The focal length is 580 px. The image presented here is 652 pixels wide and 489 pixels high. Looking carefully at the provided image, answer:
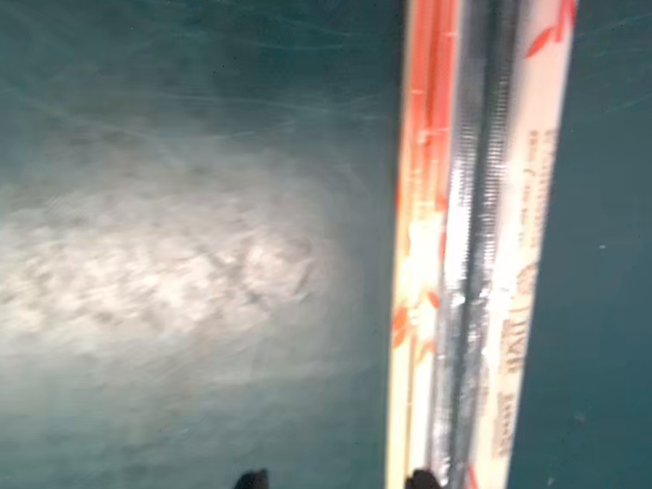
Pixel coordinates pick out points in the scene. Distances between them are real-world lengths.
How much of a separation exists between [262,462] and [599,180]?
0.123 m

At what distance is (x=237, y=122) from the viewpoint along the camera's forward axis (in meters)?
0.136

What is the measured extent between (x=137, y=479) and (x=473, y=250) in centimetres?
11.6

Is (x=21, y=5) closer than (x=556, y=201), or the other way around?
(x=21, y=5)

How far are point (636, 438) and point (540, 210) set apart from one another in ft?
0.299

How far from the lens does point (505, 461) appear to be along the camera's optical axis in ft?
0.621

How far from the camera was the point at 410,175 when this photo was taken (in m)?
0.145

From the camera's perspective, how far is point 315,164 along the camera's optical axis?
0.143m

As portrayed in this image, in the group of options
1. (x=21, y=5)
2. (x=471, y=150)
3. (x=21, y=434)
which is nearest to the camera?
(x=21, y=5)

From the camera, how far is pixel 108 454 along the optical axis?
17.1cm

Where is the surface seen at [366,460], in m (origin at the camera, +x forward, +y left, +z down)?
(0.184, -0.013, 0.061)

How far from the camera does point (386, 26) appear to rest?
131mm

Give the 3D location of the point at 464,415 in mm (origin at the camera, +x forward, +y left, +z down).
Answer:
(180, -42, 47)

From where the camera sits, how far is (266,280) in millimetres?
154

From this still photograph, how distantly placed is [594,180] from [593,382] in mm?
64

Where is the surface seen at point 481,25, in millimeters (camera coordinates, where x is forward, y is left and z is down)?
(133, -36, -48)

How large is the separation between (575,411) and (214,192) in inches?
5.15

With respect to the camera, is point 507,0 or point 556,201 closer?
point 507,0

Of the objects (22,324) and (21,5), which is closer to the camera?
(21,5)

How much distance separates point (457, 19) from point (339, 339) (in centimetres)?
8.5

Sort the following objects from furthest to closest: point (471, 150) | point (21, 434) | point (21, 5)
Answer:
point (21, 434) > point (471, 150) > point (21, 5)

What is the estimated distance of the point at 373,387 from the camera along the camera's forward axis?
0.568 feet

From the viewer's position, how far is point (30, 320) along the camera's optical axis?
0.495 ft
